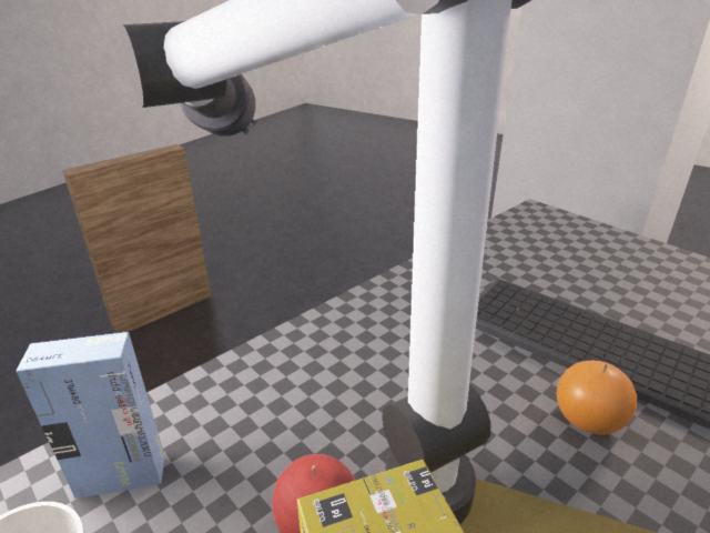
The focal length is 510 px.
How far from the box located at (94, 412) is the keyboard located at (604, 339)? A rough figure will do. Tell me briefly.
roughly 62cm

Which object lies further away from the lens, the keyboard located at (604, 339) or the spot at pixel (427, 372)? Answer in a sentence.
The farther one is the keyboard located at (604, 339).

Report the depth value at the box located at (94, 412). A rough figure will do. Tell me briefly.
About 46cm.

Give me the range from the camera to the spot at pixel (696, 93). A rough figure will do. Answer in a sentence.
The spot at pixel (696, 93) sits about 134cm away.

What's the depth to the spot at pixel (619, 358)? A rough figure will do. Tell me briefly.
About 66cm.

Which object has the greater depth, the spot at pixel (432, 435) or the spot at pixel (407, 218)? Tell me briefly.
The spot at pixel (407, 218), by depth.

Please determine how far apart the spot at pixel (407, 218) and the spot at pixel (432, 435) are. A rough figure will do. Tell me briefly.
Just about 214cm.

How far apart are the spot at pixel (219, 46) and the spot at pixel (50, 432) in real space, point to point? A rough figure will do. Tell me briefly.
Looks like 37cm.

